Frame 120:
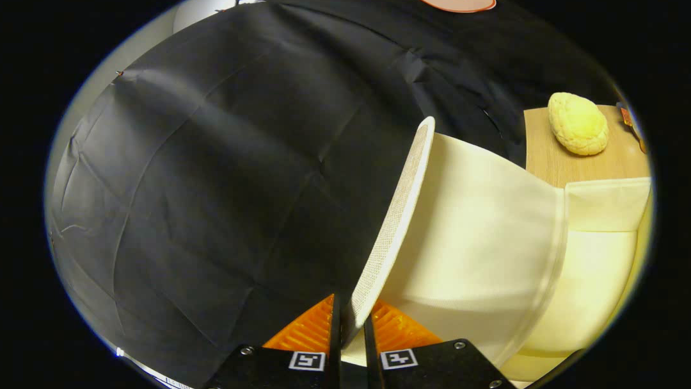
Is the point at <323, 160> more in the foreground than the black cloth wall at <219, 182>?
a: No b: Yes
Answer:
a
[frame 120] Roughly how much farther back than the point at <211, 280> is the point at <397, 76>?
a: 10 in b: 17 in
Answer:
a
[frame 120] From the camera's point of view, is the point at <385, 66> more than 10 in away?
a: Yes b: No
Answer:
a
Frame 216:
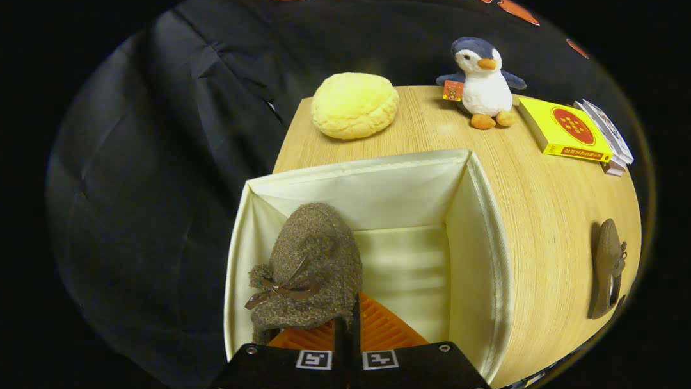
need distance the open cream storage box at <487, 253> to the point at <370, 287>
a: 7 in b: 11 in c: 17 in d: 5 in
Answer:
a
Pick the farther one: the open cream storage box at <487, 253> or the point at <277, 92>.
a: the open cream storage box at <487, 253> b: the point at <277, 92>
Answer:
b
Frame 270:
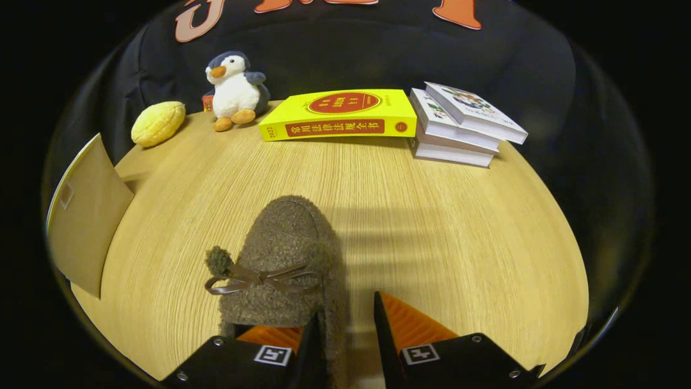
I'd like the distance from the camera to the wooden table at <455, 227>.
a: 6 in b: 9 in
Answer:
b
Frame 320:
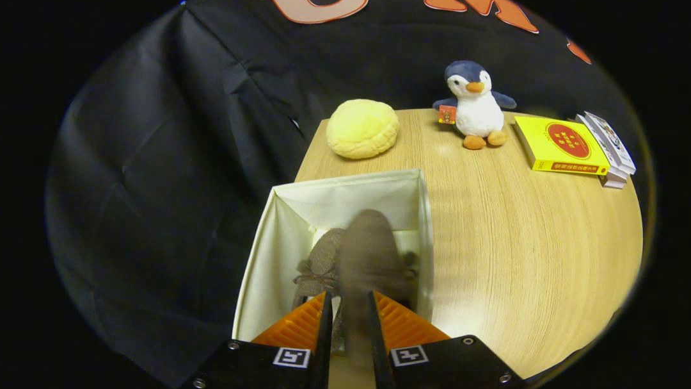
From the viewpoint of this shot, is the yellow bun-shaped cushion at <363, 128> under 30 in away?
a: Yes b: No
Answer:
a
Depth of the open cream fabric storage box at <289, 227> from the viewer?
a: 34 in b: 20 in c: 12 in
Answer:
c
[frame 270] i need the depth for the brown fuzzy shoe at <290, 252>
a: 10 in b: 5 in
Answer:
b
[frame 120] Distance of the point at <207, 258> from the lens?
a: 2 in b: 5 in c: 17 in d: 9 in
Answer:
c
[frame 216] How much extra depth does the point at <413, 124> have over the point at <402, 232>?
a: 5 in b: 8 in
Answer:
a
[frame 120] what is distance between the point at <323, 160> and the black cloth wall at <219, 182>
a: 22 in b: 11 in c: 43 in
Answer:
b
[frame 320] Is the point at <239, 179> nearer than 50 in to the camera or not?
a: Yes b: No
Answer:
a
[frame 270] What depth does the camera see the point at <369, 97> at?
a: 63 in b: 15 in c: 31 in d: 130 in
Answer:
b
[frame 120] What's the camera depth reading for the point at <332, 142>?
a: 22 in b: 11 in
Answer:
a
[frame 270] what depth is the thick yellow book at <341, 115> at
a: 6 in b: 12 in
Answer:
b
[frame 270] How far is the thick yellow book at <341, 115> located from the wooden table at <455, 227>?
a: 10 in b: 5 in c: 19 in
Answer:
a
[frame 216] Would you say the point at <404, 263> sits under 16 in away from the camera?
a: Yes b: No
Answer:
a
